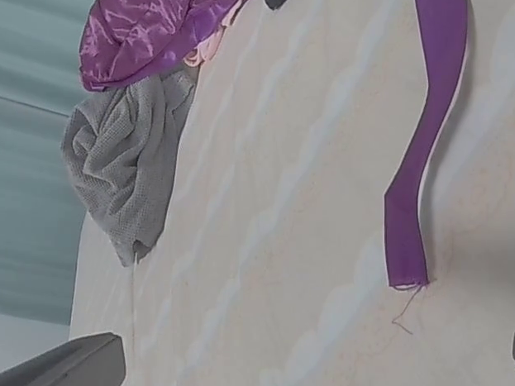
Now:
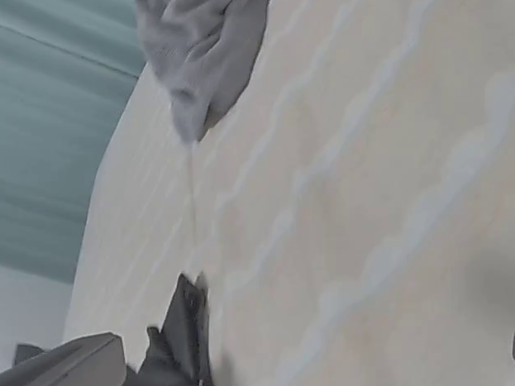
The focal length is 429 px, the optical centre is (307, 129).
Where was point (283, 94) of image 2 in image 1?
[179, 266]
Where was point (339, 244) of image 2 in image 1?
out of view
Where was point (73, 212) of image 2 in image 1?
[65, 259]
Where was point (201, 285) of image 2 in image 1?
out of view
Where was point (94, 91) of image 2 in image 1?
hidden
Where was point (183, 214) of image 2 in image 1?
[128, 333]
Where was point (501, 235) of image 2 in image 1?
out of view
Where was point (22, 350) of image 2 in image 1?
out of view
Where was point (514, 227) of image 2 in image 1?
out of view
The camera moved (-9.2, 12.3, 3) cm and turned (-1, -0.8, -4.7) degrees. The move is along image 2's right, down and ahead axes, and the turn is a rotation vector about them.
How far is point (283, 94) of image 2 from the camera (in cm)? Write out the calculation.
Match in image 1: (179, 266)
Lens distortion: too large to triangulate
Depth ≈ 30.9 cm
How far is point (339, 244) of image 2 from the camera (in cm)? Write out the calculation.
Match in image 1: out of view, so can't triangulate
Depth ≈ 19.8 cm
